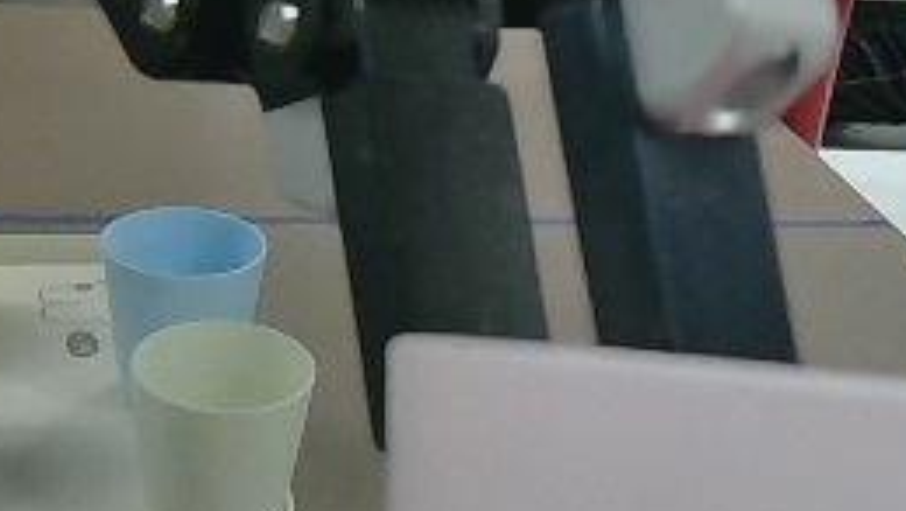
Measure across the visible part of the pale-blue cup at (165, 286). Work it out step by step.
True size: about 6.9 cm
Opposite edges: (110, 293), (259, 276)
Size in pixels = sqrt((259 - 110)^2 + (293 - 276)^2) = 150 px
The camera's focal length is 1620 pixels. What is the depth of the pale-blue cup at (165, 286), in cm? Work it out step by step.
Depth = focal length * true size / size in pixels = 1620 * 6.9 / 150 = 74.5 cm
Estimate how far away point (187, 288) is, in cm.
74.7
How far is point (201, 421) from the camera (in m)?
0.67
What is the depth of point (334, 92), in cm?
24.8
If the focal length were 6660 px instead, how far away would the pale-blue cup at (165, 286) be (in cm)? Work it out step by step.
Depth = focal length * true size / size in pixels = 6660 * 6.9 / 150 = 306.4 cm
